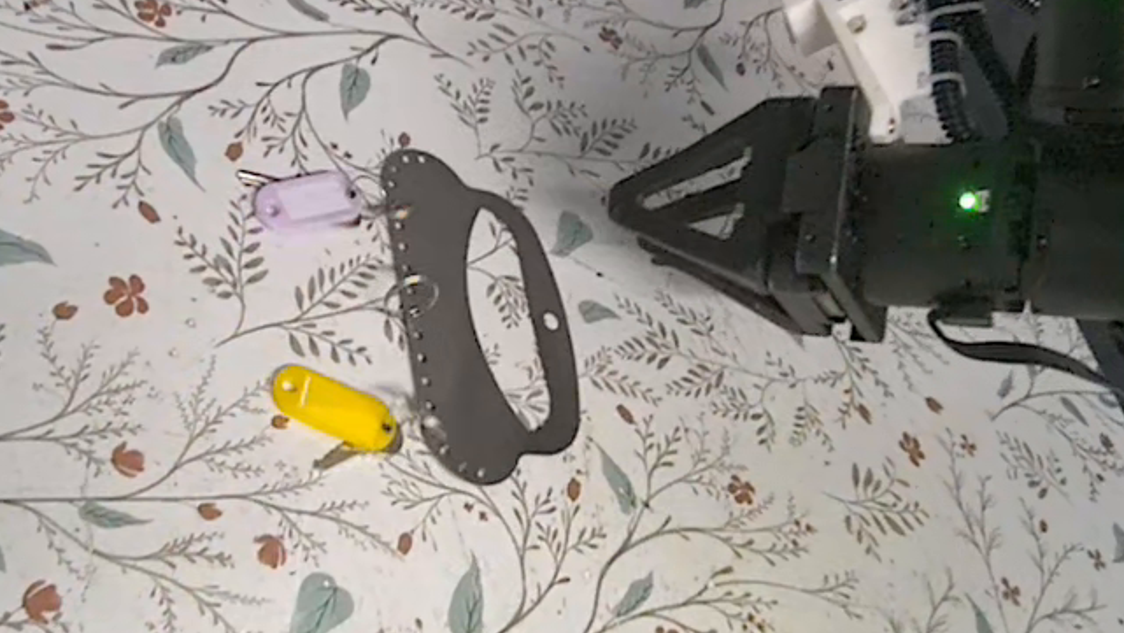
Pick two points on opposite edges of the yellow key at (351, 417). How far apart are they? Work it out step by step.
Real size ≈ 5.4 cm
Endpoints: (268, 383), (403, 439)
Size in pixels = √((403 − 268)² + (439 − 383)²) = 146 px
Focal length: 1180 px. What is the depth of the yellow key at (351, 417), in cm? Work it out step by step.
Distance from the camera = focal length × real size / size in pixels = 1180 × 5.4 / 146 = 43.6 cm
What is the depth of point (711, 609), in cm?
48.7
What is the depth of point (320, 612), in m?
0.402
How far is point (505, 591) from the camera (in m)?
0.443
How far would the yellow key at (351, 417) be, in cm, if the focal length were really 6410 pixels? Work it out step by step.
Distance from the camera = focal length × real size / size in pixels = 6410 × 5.4 / 146 = 237.1 cm
